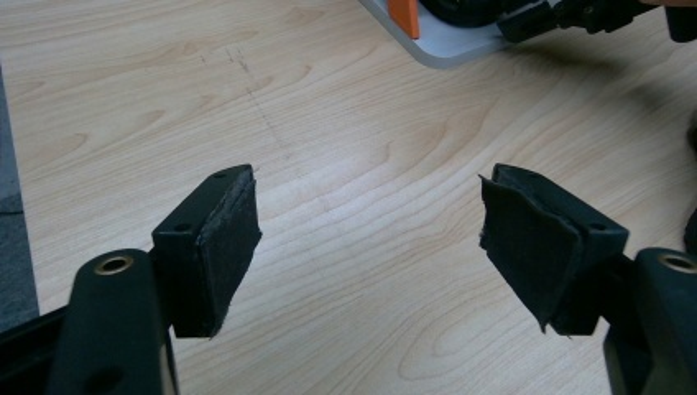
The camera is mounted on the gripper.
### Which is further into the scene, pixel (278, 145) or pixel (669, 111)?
pixel (669, 111)

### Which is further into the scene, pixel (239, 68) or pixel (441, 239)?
pixel (239, 68)

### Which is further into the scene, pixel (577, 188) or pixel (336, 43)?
pixel (336, 43)

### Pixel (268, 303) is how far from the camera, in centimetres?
19.2 centimetres

